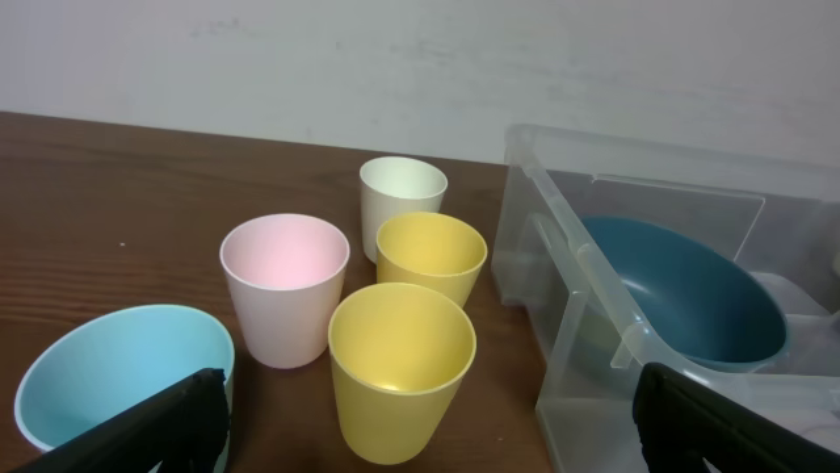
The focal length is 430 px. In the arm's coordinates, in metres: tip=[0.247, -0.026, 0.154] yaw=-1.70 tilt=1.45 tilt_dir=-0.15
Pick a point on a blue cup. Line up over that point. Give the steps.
Blue cup: pixel (141, 347)
Where the gripper would land: below the image
Offset right in the image ≈ -0.122 m
Offset up in the image ≈ 0.083 m
Image right, in the arm's axes = (cos(yaw), sin(yaw)) = (cos(-1.70), sin(-1.70)) = (-0.129, -0.992)
Image up, in the arm's axes = (-sin(yaw), cos(yaw)) = (0.992, -0.129)
Move = offset right · image right + offset up · image up = -0.122 · (-0.129, -0.992) + 0.083 · (0.992, -0.129) = (0.098, 0.110) m
Goal = tip + move = (0.247, -0.026) + (0.098, 0.110) = (0.345, 0.084) m
Length of the move = √(0.098² + 0.110²) = 0.147 m
Lined up before the move (within 0.02 m)? 0.147 ≥ 0.02, so no
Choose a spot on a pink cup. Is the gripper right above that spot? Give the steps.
Pink cup: pixel (284, 254)
Where the gripper would land: below the image
Offset right in the image ≈ -0.078 m
Offset up in the image ≈ 0.179 m
Image right, in the arm's axes = (cos(yaw), sin(yaw)) = (cos(-1.70), sin(-1.70)) = (-0.129, -0.992)
Image up, in the arm's axes = (-sin(yaw), cos(yaw)) = (0.992, -0.129)
Move = offset right · image right + offset up · image up = -0.078 · (-0.129, -0.992) + 0.179 · (0.992, -0.129) = (0.188, 0.054) m
Goal = tip + move = (0.247, -0.026) + (0.188, 0.054) = (0.435, 0.028) m
Length of the move = √(0.188² + 0.054²) = 0.196 m
Lined up (within 0.02 m)? 0.196 ≥ 0.02, so no
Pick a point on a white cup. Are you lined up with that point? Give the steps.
White cup: pixel (403, 183)
Where the gripper would land: below the image
Offset right in the image ≈ -0.002 m
Offset up in the image ≈ 0.292 m
Image right, in the arm's axes = (cos(yaw), sin(yaw)) = (cos(-1.70), sin(-1.70)) = (-0.129, -0.992)
Image up, in the arm's axes = (-sin(yaw), cos(yaw)) = (0.992, -0.129)
Move = offset right · image right + offset up · image up = -0.002 · (-0.129, -0.992) + 0.292 · (0.992, -0.129) = (0.290, -0.036) m
Goal = tip + move = (0.247, -0.026) + (0.290, -0.036) = (0.537, -0.062) m
Length of the move = √(0.290² + (-0.036)²) = 0.292 m
Lined up (within 0.02 m)? 0.292 ≥ 0.02, so no
